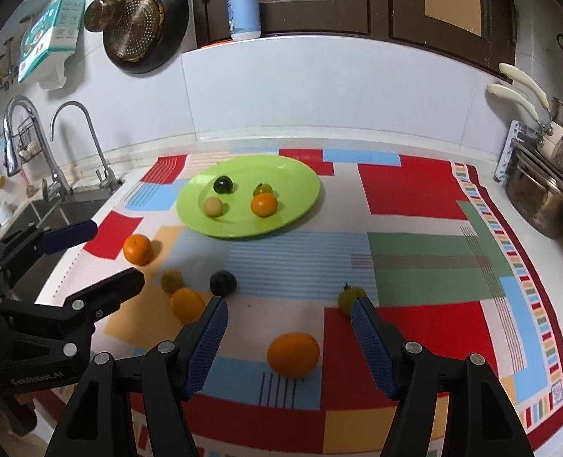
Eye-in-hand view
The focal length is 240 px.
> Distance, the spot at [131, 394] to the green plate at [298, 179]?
approx. 14.1 inches
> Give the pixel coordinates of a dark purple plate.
no dark purple plate visible
